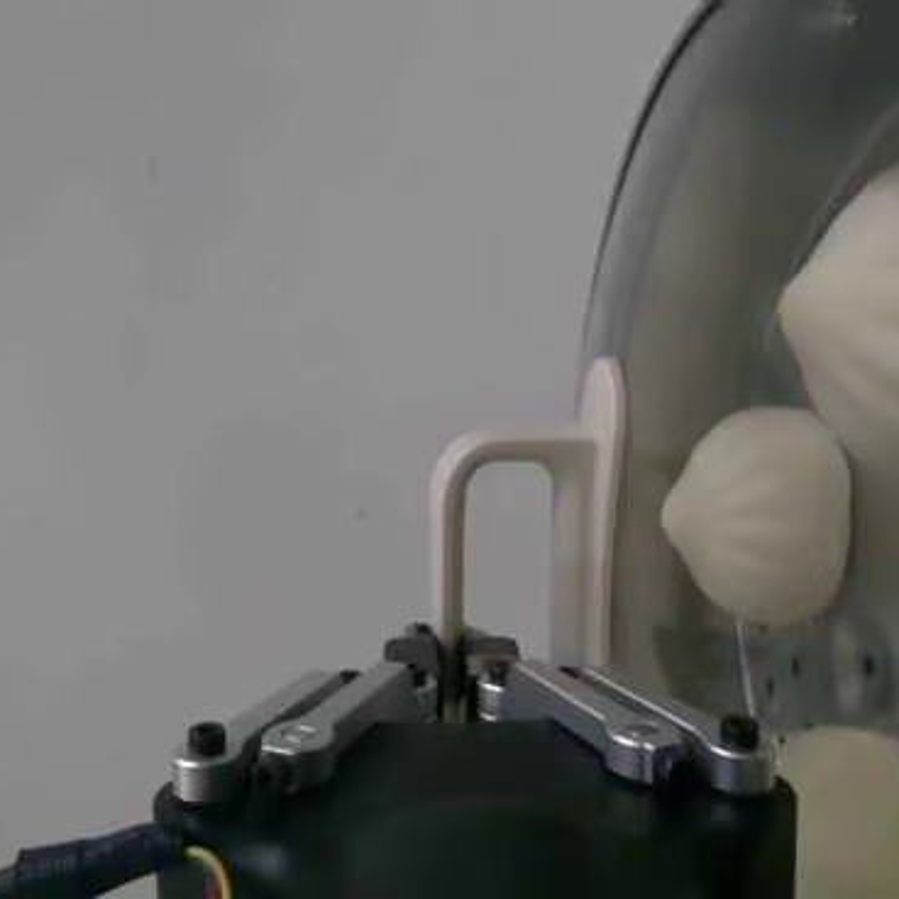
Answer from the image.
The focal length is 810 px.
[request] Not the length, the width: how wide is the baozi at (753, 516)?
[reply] 6.0 cm
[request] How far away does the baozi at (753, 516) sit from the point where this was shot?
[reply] 26.1 cm
